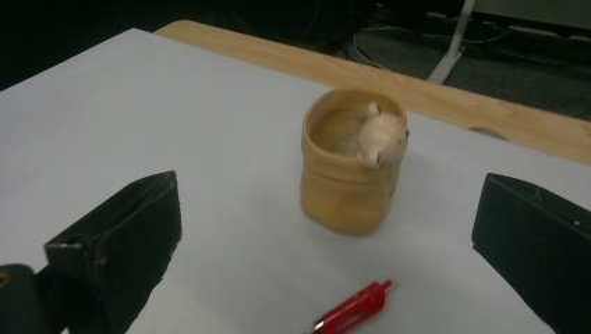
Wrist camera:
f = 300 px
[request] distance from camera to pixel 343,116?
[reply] 0.238 m
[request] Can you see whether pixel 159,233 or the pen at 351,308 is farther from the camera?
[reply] the pen at 351,308
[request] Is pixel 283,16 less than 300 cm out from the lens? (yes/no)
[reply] yes
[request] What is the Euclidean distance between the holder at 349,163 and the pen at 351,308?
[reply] 0.091 m
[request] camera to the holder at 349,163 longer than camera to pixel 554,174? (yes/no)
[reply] no
